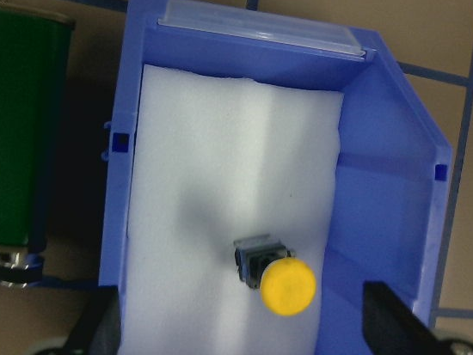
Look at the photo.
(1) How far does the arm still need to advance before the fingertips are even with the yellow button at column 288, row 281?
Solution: 10.0 cm
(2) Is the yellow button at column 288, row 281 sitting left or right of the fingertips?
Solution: Right
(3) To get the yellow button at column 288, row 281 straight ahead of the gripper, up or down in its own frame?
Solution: Down
